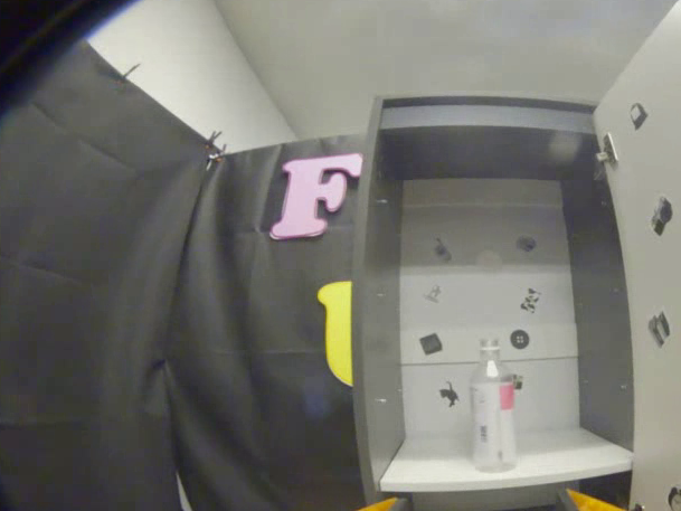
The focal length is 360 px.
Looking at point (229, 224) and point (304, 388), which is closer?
point (304, 388)

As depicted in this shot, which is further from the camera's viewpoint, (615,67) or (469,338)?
(615,67)

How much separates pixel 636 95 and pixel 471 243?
49.5 centimetres

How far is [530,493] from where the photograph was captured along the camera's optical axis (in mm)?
481

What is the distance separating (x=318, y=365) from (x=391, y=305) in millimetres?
411

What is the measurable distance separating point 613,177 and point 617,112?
0.119 metres

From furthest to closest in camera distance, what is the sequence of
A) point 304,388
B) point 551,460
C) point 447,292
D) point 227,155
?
point 227,155, point 304,388, point 447,292, point 551,460

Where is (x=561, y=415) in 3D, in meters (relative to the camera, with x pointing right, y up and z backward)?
(0.419, -0.357, -0.535)

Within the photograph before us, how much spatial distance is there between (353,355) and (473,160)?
52.1 centimetres

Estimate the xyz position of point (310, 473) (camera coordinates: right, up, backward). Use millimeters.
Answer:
(-141, -654, -828)

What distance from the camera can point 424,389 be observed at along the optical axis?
0.651m

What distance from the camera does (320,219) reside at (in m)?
1.161

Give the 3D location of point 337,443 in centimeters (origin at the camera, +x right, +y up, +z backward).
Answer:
(-4.6, -54.7, -83.5)

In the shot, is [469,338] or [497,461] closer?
[497,461]

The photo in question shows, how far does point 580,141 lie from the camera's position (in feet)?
1.650

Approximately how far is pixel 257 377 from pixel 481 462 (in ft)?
2.409

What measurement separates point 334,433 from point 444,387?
1.278ft

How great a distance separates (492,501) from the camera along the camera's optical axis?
500mm

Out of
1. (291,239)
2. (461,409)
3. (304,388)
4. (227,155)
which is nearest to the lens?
(461,409)

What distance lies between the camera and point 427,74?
2.289m

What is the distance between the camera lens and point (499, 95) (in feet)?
1.750

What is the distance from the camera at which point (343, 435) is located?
0.838 meters

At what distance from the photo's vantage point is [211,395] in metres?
0.979
